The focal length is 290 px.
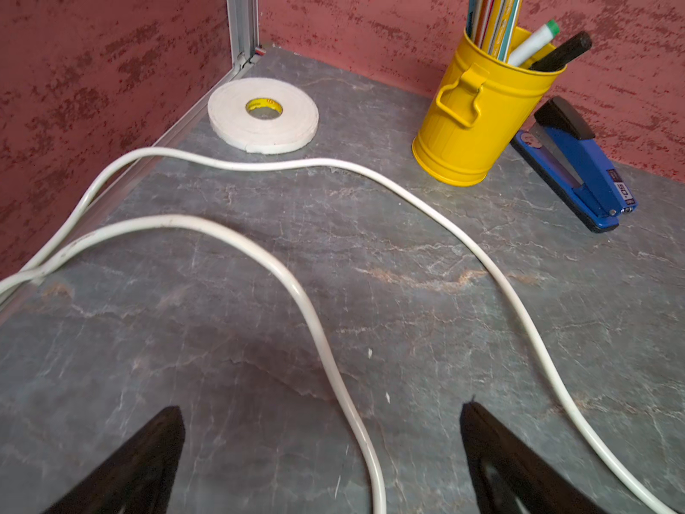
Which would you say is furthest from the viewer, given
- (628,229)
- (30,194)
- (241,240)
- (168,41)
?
(628,229)

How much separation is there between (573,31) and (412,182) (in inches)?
10.42

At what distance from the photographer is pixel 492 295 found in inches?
10.36

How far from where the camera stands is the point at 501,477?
0.079 metres

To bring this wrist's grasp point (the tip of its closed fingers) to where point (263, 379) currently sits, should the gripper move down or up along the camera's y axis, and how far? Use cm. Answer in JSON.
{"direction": "down", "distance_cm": 2.6}

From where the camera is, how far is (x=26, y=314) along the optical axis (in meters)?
0.176

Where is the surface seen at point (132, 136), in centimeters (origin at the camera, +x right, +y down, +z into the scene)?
(-23.3, -12.5, 30.2)

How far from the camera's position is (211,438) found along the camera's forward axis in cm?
16.6

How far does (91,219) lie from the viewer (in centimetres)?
23.2

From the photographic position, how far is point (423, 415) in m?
0.199

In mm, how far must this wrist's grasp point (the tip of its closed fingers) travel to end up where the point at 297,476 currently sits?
101

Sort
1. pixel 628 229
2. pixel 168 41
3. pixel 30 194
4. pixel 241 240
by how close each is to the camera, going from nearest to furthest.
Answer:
pixel 241 240, pixel 30 194, pixel 168 41, pixel 628 229

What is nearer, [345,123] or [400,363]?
[400,363]

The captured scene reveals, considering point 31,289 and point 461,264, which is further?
point 461,264

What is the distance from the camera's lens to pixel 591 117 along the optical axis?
1.381 feet

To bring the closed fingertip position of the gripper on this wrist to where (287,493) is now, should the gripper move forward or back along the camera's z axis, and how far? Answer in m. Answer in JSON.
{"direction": "forward", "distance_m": 0.066}

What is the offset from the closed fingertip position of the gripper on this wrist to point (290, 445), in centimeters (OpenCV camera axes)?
(-2.4, 5.6, 7.8)

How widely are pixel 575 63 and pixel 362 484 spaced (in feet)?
1.622

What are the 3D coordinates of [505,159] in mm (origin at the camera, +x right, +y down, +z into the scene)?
(202, -115, 378)

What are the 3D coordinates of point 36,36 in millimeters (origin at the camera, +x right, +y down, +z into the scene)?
(-224, -151, 193)

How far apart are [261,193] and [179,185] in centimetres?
7.5

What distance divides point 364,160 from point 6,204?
0.314m

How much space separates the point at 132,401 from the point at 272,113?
0.297 m

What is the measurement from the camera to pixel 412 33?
397 mm

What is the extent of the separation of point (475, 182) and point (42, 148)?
0.409 m

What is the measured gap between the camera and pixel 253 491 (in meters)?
0.158
